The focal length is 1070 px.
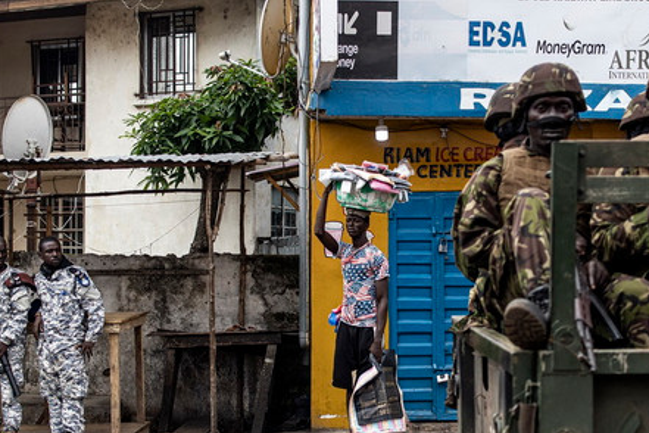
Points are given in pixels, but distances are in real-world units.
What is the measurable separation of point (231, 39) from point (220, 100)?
14.9 ft

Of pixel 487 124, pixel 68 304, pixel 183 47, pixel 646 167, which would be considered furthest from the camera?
pixel 183 47

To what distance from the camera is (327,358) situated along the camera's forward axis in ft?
31.5

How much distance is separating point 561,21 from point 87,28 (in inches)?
441

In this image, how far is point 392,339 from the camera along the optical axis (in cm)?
969

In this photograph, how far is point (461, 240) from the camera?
4.20 metres

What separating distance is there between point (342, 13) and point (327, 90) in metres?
0.67

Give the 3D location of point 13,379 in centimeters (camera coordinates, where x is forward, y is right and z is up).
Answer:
(851, -246, -129)

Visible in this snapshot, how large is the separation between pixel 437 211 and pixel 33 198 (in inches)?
148

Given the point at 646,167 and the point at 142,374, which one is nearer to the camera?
the point at 646,167

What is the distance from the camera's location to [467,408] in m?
4.49

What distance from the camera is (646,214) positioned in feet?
11.8

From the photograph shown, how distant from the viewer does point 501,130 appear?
4943mm

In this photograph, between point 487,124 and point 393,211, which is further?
point 393,211

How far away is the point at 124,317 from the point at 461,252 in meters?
5.49

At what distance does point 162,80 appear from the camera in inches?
727

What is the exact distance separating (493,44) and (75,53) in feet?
38.9

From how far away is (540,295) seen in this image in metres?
3.34

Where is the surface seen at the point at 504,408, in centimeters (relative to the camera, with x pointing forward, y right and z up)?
(353, 60, -64)

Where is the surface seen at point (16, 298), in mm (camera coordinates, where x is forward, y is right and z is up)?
(8618, -2461, -655)

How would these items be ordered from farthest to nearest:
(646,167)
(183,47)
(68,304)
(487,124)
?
(183,47) > (68,304) > (487,124) > (646,167)

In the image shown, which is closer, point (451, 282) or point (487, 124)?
point (487, 124)

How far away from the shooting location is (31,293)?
875 centimetres
